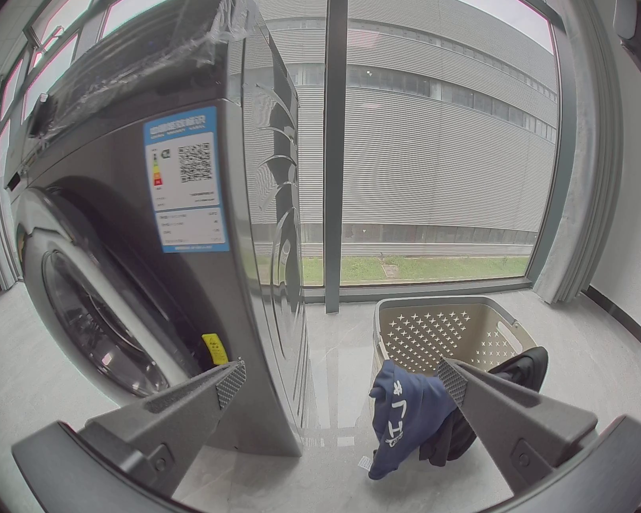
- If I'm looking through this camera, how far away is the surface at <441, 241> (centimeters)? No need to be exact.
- approximately 101 centimetres
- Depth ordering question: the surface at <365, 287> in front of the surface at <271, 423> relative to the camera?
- no
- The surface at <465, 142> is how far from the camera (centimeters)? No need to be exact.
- approximately 79 centimetres
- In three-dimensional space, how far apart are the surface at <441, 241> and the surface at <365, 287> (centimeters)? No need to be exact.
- approximately 49 centimetres
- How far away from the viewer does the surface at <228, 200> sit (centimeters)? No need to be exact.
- approximately 15 centimetres
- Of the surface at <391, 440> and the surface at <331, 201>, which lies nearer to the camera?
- the surface at <391, 440>
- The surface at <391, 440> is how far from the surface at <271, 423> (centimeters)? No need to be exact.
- approximately 22 centimetres
